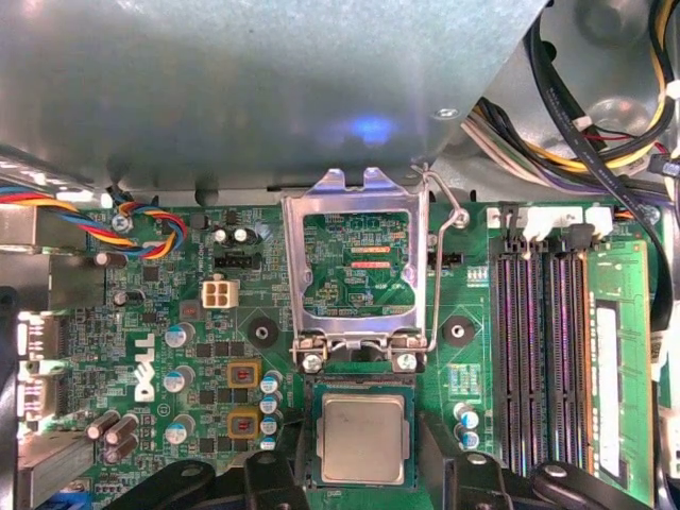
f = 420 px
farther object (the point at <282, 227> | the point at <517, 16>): the point at <282, 227>
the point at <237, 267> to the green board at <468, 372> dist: 97 mm
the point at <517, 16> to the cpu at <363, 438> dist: 139 mm
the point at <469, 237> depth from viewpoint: 164 mm
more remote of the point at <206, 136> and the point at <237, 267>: the point at <237, 267>
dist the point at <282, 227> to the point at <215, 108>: 75 mm
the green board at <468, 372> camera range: 162 mm
